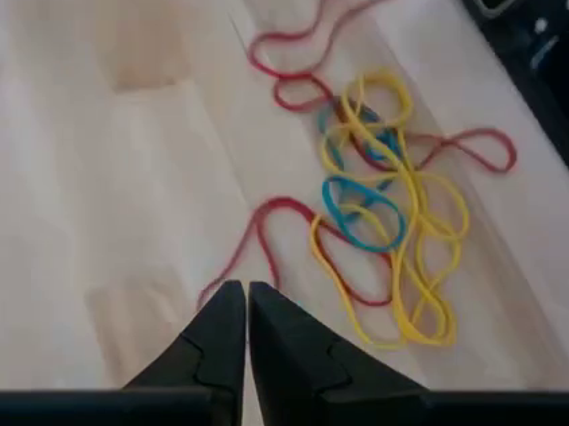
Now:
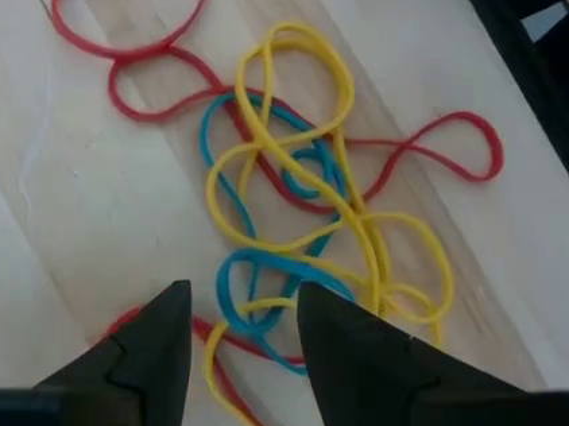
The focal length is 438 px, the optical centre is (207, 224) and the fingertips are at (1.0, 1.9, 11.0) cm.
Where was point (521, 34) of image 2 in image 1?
[542, 88]
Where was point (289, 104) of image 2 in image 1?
[372, 109]
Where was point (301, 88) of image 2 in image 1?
[380, 102]
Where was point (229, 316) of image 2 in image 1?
[327, 207]
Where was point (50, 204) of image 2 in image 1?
[240, 145]
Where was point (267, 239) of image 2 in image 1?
[351, 172]
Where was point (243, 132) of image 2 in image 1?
[342, 119]
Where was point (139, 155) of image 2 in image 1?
[286, 125]
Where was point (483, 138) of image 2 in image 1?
[503, 146]
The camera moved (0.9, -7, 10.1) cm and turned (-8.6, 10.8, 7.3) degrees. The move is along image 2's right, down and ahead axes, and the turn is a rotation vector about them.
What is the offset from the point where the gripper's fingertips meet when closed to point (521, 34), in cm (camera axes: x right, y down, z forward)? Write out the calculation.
In image 1: (542, 88)
Lens distortion: small
Without the rotation = (542, 88) rotated by (8.6, -10.8, -7.3) degrees = (420, -3)
Disparity in x = 420 - 521 = -101 px
Pixels from centre = 420 - 207 = 213 px
Depth = (focal length × move right - pixels from centre × move ahead) / disparity = (438 × 0.9 - 213 × 10.1) / (-101) = (394.2 - 2151.3) / (-101) = -1757.1 / (-101) = 17.4 cm
Right of the camera ≈ 12.7 cm
Down from the camera ≈ -7.7 cm
Offset = (right, down, depth) - fingertips = (12.7, -7.7, 17.4) - (1.0, 1.9, 11.0) = (11.7, -9.6, 6.4) cm
Is that point where the fingertips would close? no
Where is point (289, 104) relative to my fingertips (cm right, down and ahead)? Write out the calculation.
In image 1: (372, 109)
Lens distortion: small
Without the rotation = (372, 109) rotated by (8.6, -10.8, -7.3) degrees = (269, 28)
Disparity in y = 28 - 104 = -76 px
Pixels from centre = 28 - 224 = -196 px
Depth = (focal length × move down - pixels from centre × move ahead) / disparity = (438 × (-7) - (-196) × 10.1) / (-76) = (-3066 - (-1979.6)) / (-76) = -1086.4 / (-76) = 14.3 cm
Right of the camera = (x - centre x) × depth / focal length = (289 - 207) × 14.3 / 438 = 2.7 cm
Down from the camera = (y - centre y) × depth / focal length = (104 - 224) × 14.3 / 438 = -3.9 cm
Offset = (right, down, depth) - fingertips = (2.7, -3.9, 14.3) - (1.0, 1.9, 11.0) = (1.7, -5.8, 3.3) cm
Is that point where the fingertips would close? no
